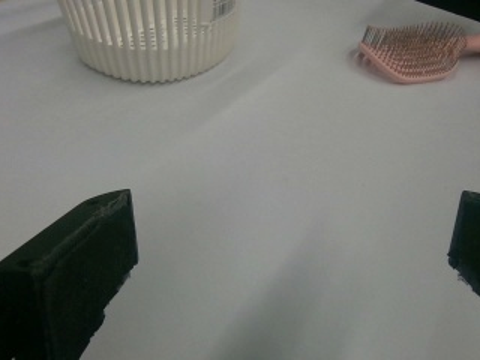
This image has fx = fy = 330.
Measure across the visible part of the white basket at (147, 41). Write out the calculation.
Physical size ≈ 12.6 cm
Opposite edges: (74, 41), (233, 41)
Size in pixels = 233 − 74 = 159 px
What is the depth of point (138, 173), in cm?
20.4
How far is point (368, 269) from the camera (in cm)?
18.5
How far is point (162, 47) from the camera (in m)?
0.24
